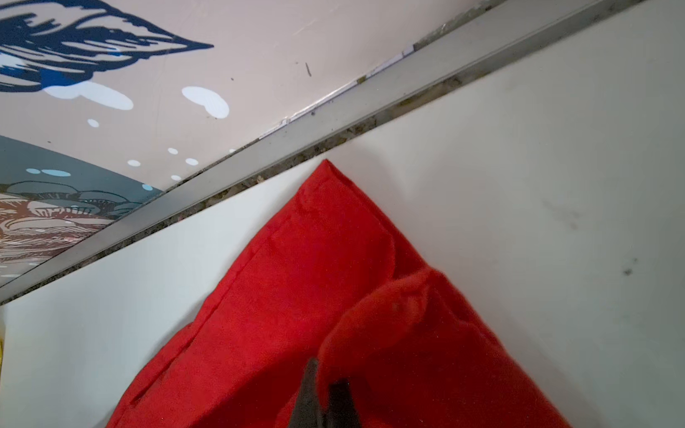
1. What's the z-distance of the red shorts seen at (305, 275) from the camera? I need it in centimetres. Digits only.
13.6
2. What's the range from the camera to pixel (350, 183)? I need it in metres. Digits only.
0.136
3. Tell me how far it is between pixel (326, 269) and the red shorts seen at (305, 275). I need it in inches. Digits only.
0.5
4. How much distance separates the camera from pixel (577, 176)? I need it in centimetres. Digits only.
10.2
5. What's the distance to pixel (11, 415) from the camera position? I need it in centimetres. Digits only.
28.8
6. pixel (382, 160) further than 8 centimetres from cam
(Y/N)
Y
